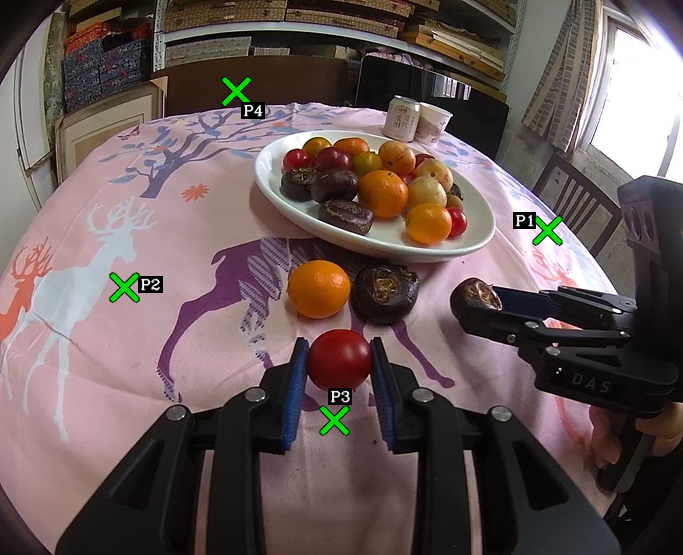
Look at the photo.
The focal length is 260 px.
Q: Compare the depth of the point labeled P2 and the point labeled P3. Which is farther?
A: the point labeled P2
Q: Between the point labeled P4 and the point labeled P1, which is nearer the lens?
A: the point labeled P1
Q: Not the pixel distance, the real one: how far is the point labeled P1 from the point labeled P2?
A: 53.5 centimeters
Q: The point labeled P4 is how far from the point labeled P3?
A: 123.5 centimeters
